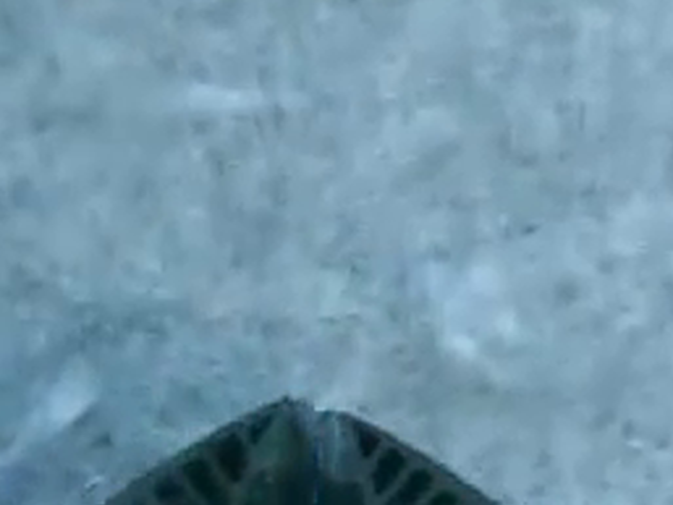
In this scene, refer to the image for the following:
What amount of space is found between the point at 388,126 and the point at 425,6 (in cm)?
1.7

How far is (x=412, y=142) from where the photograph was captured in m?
0.149

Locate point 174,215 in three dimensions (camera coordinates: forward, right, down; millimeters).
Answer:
(148, -20, -5)

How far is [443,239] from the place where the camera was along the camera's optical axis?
0.147 metres

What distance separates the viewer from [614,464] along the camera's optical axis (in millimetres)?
143

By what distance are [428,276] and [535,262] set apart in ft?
0.044

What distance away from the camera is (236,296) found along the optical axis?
0.479 feet

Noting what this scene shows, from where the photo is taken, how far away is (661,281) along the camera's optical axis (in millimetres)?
147

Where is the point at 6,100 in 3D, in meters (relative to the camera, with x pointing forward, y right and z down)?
(0.150, -0.042, -0.019)

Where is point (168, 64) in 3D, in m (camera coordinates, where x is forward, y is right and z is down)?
(0.150, -0.021, -0.024)

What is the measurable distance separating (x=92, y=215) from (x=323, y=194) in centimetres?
2.9

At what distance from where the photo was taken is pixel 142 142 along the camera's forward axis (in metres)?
0.149

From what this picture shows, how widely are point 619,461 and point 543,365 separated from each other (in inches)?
0.57

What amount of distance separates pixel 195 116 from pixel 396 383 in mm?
42

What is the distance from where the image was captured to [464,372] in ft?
0.476

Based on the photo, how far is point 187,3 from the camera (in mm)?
152

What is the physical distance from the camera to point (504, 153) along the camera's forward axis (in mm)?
149
